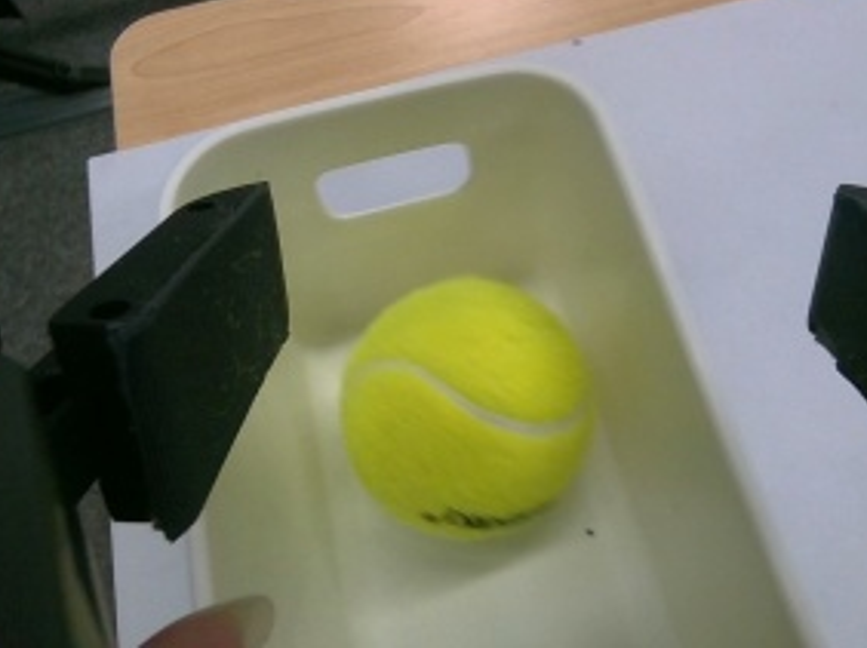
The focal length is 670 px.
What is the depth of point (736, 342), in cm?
22.7
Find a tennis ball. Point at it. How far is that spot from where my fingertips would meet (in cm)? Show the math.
Where the fingertips would meet: pixel (536, 250), depth ≈ 10.8 cm
Tennis ball: pixel (465, 409), depth ≈ 16.4 cm
Ahead = object depth − fingertip depth = 16.4 − 10.8 = 5.6 cm
Right of the fingertips ≈ -1.5 cm
Down from the fingertips ≈ 3.7 cm
Straight-line distance = √(ahead² + right² + down²) = √(5.6² + (-1.5)² + 3.7²) = 6.9 cm
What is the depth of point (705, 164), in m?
0.259
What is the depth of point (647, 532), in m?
0.188
